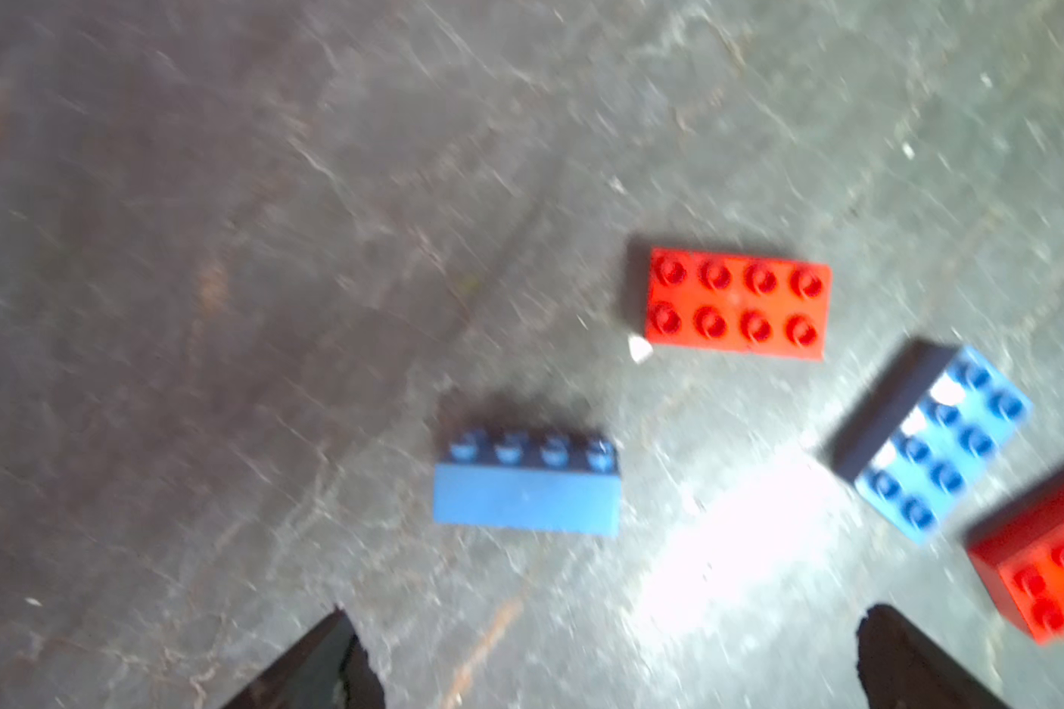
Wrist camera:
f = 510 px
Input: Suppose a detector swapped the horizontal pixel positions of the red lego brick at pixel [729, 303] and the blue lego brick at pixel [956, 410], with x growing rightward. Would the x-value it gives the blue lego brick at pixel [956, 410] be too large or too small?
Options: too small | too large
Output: too small
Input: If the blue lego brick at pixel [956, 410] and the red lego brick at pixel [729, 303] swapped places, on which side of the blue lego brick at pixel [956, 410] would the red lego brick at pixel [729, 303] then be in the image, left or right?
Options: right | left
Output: right
